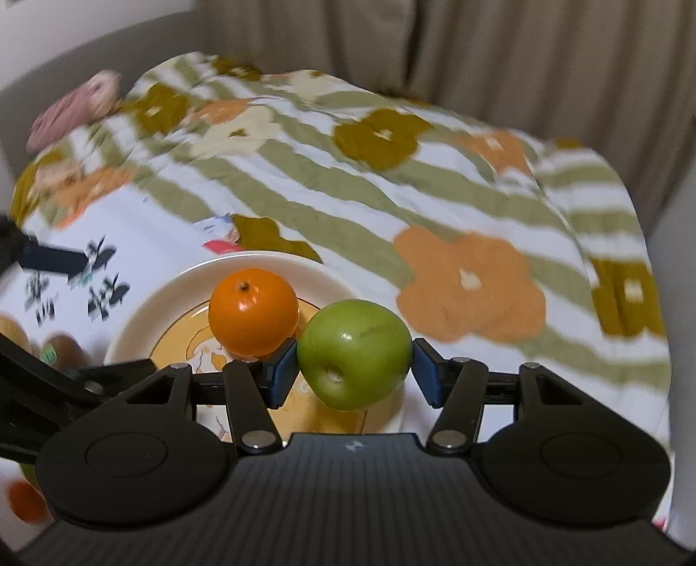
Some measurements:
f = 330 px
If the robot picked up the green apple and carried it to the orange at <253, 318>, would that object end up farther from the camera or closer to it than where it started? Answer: Farther
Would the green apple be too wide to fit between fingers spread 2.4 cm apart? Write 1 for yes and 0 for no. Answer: 1
